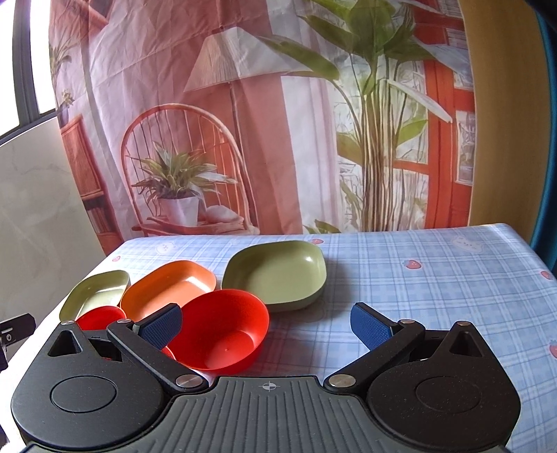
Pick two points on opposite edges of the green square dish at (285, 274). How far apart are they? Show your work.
Actual span ~ 14.8 cm
Edges: (222, 282), (326, 271)
Span in pixels = sqrt((326 - 222)**2 + (282 - 271)**2) = 105 px
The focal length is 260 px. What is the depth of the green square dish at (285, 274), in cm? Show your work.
Depth = focal length * actual span / span in pixels = 260 * 14.8 / 105 = 36.6 cm
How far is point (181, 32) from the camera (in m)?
0.422
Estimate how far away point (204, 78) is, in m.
0.474
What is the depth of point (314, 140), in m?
0.495
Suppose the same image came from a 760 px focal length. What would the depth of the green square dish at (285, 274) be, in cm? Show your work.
Depth = focal length * actual span / span in pixels = 760 * 14.8 / 105 = 107.1 cm
